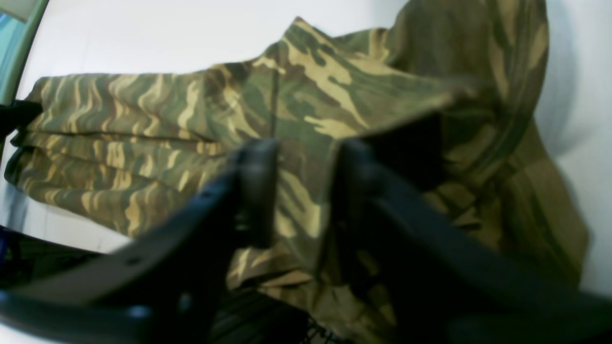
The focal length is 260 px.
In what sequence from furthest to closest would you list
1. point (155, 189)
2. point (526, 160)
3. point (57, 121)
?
point (57, 121) > point (155, 189) > point (526, 160)

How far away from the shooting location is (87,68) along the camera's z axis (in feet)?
1.141

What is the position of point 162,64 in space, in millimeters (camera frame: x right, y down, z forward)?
(-159, -119, 287)

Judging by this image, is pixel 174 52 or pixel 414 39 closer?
pixel 414 39

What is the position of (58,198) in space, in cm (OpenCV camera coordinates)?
(-29.9, 3.1, 31.1)

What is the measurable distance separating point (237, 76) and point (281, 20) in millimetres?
62

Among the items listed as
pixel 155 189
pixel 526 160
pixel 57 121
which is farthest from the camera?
pixel 57 121

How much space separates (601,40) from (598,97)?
3.1 cm

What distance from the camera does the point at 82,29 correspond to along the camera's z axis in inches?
14.41

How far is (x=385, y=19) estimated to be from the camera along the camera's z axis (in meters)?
0.190

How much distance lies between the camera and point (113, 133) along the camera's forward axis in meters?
0.298

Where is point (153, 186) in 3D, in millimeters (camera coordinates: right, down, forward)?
(-145, 13, 247)

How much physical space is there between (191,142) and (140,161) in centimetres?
6.6

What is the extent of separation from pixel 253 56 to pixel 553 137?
0.724 feet

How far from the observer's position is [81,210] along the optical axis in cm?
29.0

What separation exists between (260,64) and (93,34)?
299mm

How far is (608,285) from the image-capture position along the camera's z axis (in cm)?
12.4

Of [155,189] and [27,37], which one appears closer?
[155,189]

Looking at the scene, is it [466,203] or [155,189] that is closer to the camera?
[466,203]

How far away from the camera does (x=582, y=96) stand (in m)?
0.136

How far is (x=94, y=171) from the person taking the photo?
31.0 cm

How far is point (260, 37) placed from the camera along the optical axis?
23.6 centimetres

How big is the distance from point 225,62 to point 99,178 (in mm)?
211
